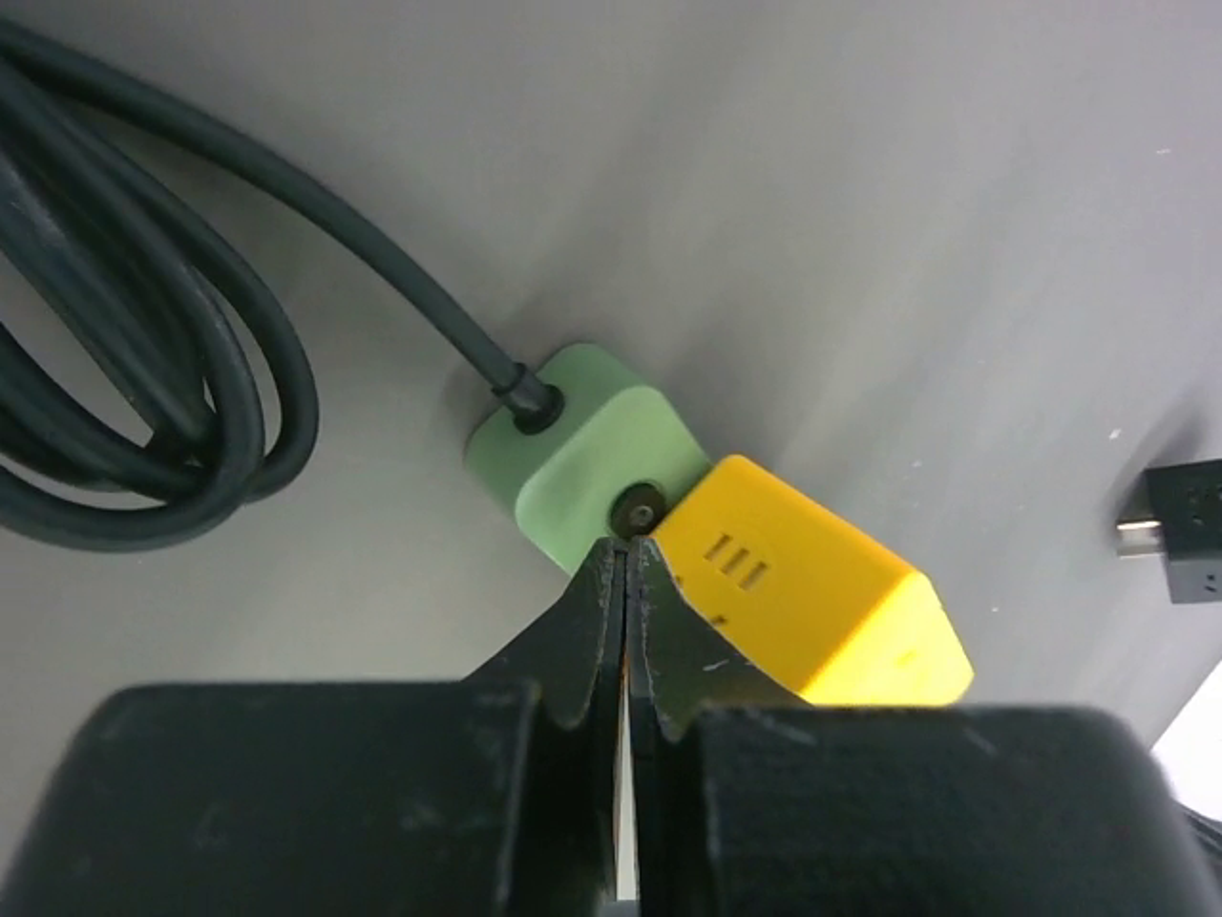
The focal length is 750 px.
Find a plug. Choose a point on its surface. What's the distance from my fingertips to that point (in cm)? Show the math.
Where the fingertips would meet: pixel (625, 556), depth: about 14.9 cm
Plug: pixel (1173, 516), depth: about 39.3 cm
Ahead = object depth - fingertip depth = 39.3 - 14.9 = 24.4 cm
Right of the fingertips: about 29.3 cm
Down from the fingertips: about 1.1 cm
Distance = sqrt(ahead^2 + right^2 + down^2) = sqrt(24.4^2 + 29.3^2 + 1.1^2) = 38.1 cm
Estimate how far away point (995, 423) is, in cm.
30.8
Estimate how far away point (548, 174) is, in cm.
16.4
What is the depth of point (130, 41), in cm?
11.9
